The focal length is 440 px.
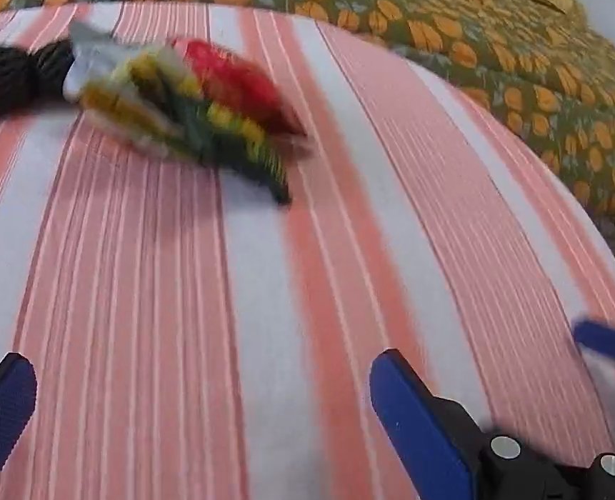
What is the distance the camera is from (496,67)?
1.737 ft

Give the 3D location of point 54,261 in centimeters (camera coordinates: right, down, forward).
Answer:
(-10.5, 0.5, 16.2)

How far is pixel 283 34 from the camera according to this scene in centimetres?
37.5

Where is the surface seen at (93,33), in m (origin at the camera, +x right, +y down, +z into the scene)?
(-0.110, -0.119, 0.195)

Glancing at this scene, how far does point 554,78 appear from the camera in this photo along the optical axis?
1.872 feet

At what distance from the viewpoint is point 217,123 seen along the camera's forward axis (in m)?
0.19

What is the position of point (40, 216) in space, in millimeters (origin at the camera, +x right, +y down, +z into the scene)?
(-122, -15, 175)

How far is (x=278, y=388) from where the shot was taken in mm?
156

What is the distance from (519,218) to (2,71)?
34.1cm

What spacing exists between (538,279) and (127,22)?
1.247 ft

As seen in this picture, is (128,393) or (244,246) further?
(244,246)

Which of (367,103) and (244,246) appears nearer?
(244,246)

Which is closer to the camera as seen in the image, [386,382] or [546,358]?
[386,382]

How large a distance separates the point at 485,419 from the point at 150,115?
8.14 inches

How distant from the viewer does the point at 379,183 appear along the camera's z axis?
25.5 cm

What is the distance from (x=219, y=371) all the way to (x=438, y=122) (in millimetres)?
269

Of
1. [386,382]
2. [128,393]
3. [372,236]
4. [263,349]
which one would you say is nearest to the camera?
[386,382]

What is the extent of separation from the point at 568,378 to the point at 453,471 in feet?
0.54

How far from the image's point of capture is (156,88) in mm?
190

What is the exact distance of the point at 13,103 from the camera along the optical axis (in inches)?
8.20

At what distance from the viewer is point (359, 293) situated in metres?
0.20

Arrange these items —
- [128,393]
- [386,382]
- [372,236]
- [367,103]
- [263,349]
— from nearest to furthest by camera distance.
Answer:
1. [386,382]
2. [128,393]
3. [263,349]
4. [372,236]
5. [367,103]
